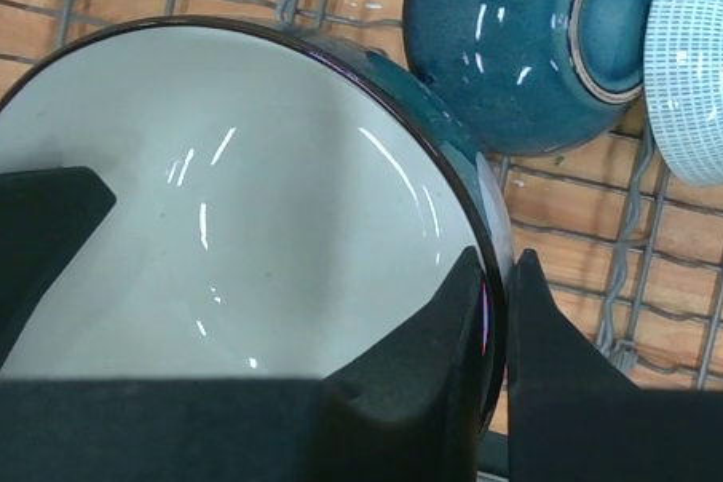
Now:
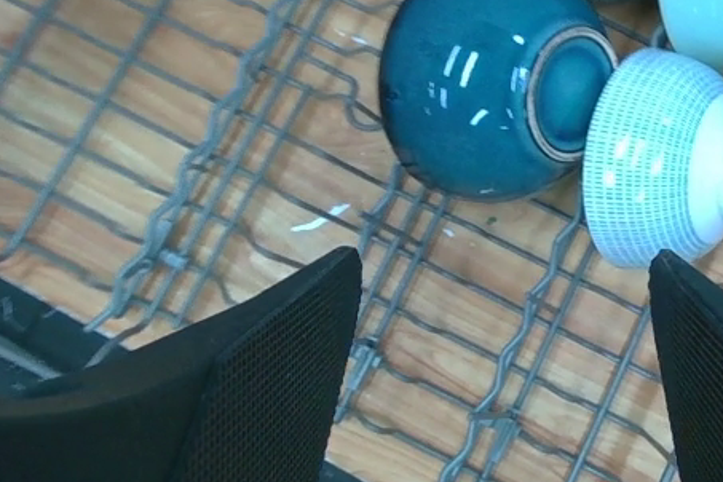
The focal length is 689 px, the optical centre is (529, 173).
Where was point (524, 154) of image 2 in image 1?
[578, 104]
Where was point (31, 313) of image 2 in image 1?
hidden
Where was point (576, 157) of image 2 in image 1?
[636, 94]
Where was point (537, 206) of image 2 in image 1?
[601, 134]
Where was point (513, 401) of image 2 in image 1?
[623, 332]
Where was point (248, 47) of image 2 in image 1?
hidden
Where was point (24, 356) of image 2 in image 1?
hidden
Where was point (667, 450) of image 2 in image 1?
out of view
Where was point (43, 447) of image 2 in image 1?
on the gripper
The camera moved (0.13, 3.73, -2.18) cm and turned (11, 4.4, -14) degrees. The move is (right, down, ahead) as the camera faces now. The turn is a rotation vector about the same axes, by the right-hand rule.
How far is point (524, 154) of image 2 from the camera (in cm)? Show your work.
In image 1: (578, 104)
Lens distortion: small
Without the rotation = (578, 104) rotated by (-11, -4.4, 14) degrees = (524, 243)
Shift in y = 243 − 154 = 89 px
Pixels from centre = 243 − 173 = 70 px
Depth = (focal length × move down − pixels from centre × move ahead) ÷ shift = (689 × 3.73 − 70 × (-2.18)) ÷ 89 = (2569.97 − (-152.6)) ÷ 89 = 2722.57 ÷ 89 = 30.6 cm
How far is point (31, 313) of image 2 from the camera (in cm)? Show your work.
In image 1: hidden, so can't triangulate
Depth by eye ≈ 37.3 cm
